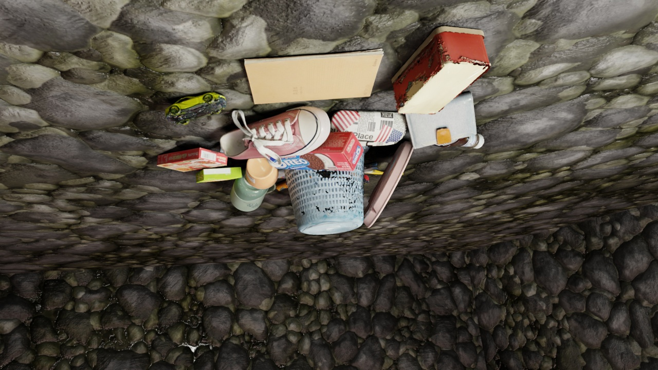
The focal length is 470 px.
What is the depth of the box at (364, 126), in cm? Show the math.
Opposite edges: (330, 126), (406, 129)
True size ≈ 15.4 cm
Size in pixels = √((406 − 330)² + (129 − 126)²) = 76 px
Depth = focal length × true size ÷ size in pixels = 470 × 15.4 ÷ 76 = 95.2 cm
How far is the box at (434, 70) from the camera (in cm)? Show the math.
Opposite edges: (396, 107), (482, 31)
True size ≈ 18.4 cm
Size in pixels = √((482 − 396)² + (107 − 31)²) = 115 px
Depth = focal length × true size ÷ size in pixels = 470 × 18.4 ÷ 115 = 75.2 cm
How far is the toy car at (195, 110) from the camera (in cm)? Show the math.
Opposite edges: (166, 117), (225, 97)
True size ≈ 10.7 cm
Size in pixels = √((225 − 166)² + (117 − 97)²) = 62 px
Depth = focal length × true size ÷ size in pixels = 470 × 10.7 ÷ 62 = 81.1 cm
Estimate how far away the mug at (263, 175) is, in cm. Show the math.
Opposite edges: (245, 173), (278, 173)
True size ≈ 7.4 cm
Size in pixels = 278 − 245 = 33 px
Depth = focal length × true size ÷ size in pixels = 470 × 7.4 ÷ 33 = 105.4 cm
